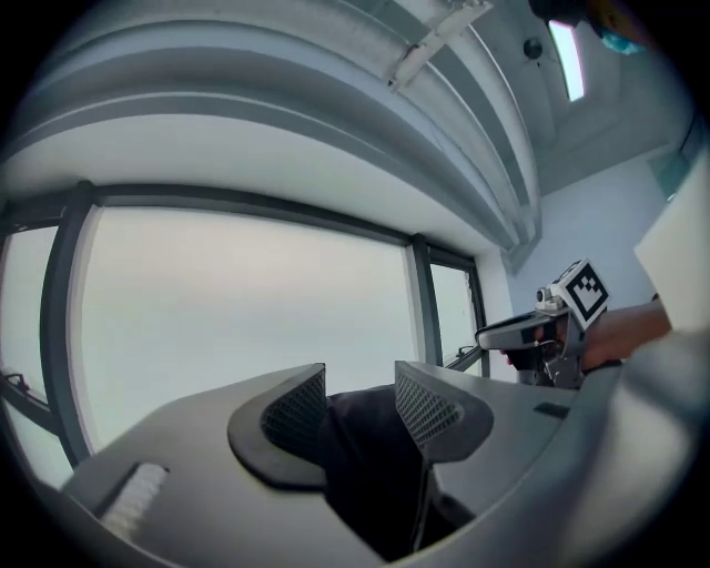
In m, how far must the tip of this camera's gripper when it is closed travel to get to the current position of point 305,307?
0.583

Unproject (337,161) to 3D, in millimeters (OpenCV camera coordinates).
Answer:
(-58, -384, 457)

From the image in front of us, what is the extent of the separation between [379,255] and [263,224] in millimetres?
608

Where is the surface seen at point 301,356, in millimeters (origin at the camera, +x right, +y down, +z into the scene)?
(-211, 283, 597)

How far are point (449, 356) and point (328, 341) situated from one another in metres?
0.927

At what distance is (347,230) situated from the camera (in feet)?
2.677

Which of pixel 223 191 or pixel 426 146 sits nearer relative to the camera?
pixel 223 191

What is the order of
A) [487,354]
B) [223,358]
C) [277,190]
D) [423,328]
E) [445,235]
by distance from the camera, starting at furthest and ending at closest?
[487,354] → [445,235] → [423,328] → [277,190] → [223,358]

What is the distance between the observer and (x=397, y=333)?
0.875 m

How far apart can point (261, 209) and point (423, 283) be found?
890 millimetres

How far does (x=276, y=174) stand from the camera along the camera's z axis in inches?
18.94

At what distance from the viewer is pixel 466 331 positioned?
4.164ft

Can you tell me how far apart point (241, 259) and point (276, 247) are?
147 mm

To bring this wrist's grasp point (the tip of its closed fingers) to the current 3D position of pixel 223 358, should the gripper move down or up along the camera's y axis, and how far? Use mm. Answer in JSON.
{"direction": "down", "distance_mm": 202}

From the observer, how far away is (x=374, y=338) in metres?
0.789

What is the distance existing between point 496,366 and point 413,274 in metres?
1.379

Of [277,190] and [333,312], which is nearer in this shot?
[277,190]

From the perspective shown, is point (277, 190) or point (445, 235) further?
point (445, 235)

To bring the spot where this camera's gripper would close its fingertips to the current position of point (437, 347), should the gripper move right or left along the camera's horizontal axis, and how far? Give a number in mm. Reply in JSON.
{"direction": "right", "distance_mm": 450}

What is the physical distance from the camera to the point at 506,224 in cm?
130.8

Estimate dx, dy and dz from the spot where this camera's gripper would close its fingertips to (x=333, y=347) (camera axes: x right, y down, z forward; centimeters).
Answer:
(-10.4, 21.8, 56.3)

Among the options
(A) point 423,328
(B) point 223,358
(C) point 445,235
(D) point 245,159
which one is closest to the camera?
(D) point 245,159

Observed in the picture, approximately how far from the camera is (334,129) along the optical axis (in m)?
0.455

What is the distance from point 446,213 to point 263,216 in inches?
34.02

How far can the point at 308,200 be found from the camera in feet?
2.120

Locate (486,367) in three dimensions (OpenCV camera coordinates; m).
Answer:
(1.305, 0.849, 1.323)

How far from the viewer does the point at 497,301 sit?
127.9 centimetres
